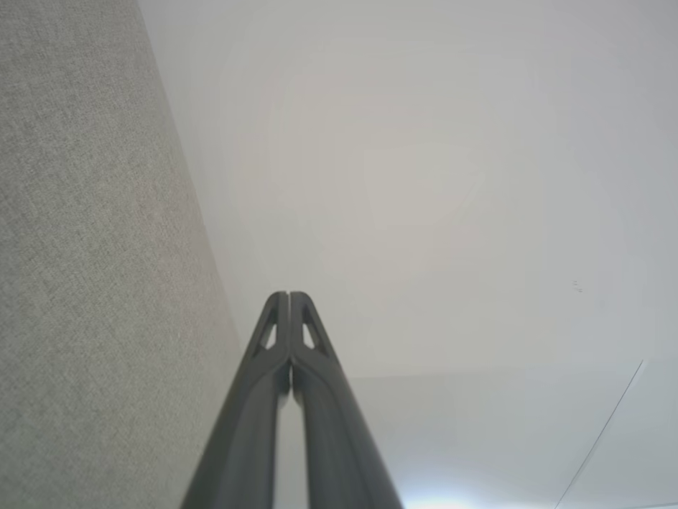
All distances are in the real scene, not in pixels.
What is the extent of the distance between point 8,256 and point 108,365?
0.293 feet

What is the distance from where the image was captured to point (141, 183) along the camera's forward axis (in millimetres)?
253

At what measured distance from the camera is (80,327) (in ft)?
0.576

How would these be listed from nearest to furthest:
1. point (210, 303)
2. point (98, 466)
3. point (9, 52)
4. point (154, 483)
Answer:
point (9, 52) < point (98, 466) < point (154, 483) < point (210, 303)

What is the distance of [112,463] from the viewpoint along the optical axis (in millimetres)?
194

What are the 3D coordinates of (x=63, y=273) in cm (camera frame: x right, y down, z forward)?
(-14.3, 1.0, 16.7)

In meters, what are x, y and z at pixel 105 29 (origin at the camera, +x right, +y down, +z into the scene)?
(-0.166, -0.162, 0.224)

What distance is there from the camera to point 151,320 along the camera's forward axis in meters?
0.248

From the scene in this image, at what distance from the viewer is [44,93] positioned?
0.531 feet

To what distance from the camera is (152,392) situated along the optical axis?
0.242 m

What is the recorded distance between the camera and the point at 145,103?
276 millimetres

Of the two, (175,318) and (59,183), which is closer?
(59,183)

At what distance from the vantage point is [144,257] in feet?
0.803

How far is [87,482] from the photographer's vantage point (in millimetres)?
174

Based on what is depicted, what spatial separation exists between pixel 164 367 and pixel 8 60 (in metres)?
0.219

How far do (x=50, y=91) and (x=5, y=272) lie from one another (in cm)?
10.2

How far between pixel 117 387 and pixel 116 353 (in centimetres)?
2.1

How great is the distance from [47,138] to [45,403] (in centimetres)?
13.3

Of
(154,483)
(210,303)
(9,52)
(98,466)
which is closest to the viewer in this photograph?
(9,52)

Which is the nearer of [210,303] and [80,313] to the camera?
[80,313]

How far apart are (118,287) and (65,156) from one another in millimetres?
85

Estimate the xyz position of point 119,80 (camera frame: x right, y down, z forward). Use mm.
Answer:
(-162, -129, 237)
